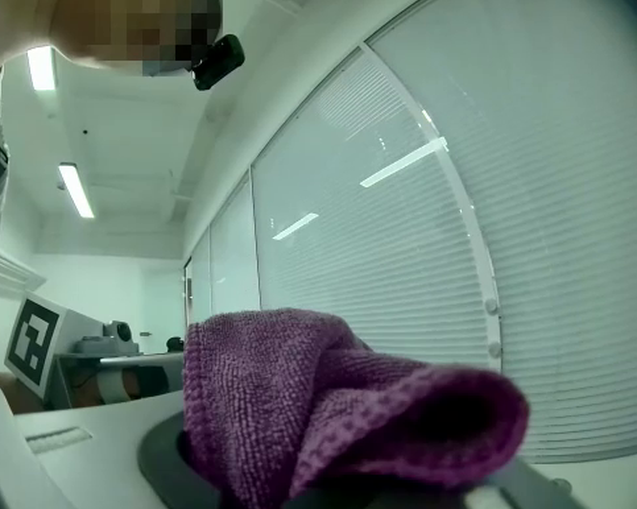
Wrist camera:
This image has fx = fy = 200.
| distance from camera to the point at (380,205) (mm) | 721 |
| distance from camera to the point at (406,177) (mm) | 656 |
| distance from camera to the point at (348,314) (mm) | 762 |
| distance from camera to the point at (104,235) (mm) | 2460 |
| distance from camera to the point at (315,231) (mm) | 936 |
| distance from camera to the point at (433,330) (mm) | 550 |
